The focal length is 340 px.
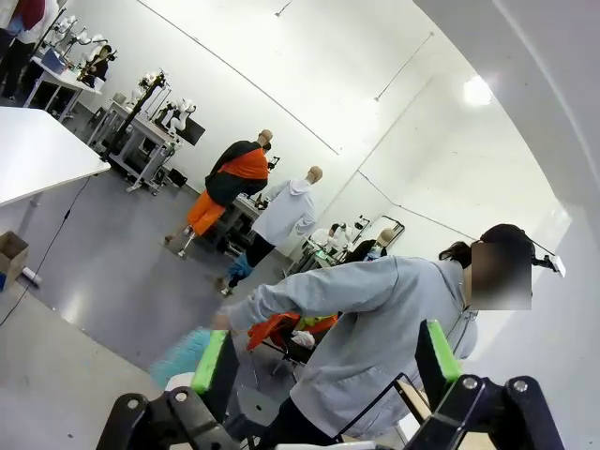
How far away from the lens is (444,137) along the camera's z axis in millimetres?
6269

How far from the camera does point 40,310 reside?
4.764 ft

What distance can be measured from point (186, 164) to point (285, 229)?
3308 millimetres

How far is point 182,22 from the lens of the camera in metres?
5.093

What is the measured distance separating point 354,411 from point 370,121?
19.330ft

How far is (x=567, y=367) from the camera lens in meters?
2.295

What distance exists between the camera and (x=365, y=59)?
5656 millimetres

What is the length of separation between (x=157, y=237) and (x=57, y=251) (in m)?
1.504

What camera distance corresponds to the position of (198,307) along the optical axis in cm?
284.2

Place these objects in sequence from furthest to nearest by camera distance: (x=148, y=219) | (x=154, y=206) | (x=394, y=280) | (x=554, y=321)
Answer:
(x=154, y=206) → (x=148, y=219) → (x=554, y=321) → (x=394, y=280)

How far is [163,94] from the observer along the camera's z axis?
468.4 cm

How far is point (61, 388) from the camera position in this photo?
46.34 inches

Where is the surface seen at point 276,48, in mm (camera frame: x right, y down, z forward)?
(-438, -3229, 5448)

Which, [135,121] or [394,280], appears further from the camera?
[135,121]

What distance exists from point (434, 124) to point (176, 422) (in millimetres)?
7041

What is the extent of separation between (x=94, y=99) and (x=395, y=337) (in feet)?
21.266

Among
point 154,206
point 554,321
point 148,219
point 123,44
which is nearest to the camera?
point 554,321

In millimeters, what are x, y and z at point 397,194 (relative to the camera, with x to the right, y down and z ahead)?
(1911, -709, 6557)

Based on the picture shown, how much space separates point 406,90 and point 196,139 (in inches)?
156.23

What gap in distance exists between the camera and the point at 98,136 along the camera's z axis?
4.141 m

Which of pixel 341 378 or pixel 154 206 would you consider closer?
pixel 341 378

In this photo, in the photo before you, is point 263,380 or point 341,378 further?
point 263,380

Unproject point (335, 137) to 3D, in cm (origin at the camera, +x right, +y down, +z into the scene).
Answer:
(63.2, -170.5, 607.7)
